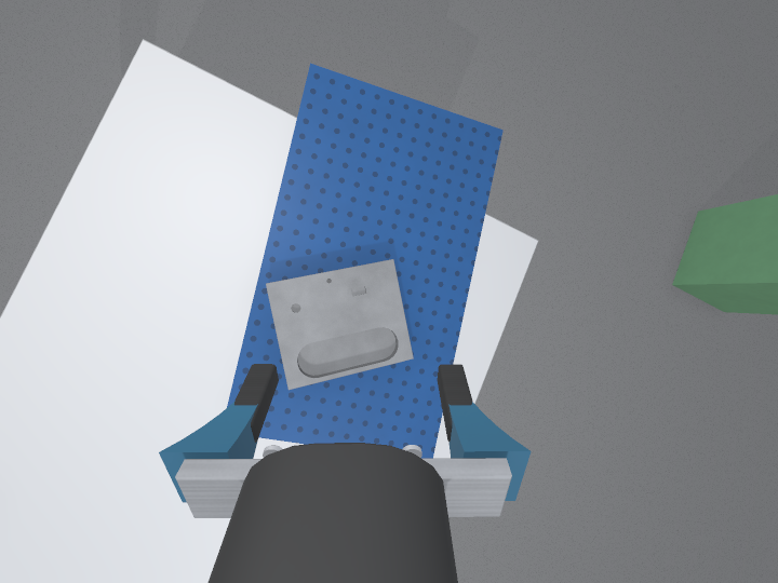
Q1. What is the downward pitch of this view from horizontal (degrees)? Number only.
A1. 79

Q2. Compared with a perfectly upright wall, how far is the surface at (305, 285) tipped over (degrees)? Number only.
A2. 90

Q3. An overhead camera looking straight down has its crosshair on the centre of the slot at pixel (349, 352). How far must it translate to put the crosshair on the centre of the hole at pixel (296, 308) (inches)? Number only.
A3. 3

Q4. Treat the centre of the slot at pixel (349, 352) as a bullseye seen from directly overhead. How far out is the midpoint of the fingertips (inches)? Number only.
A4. 2

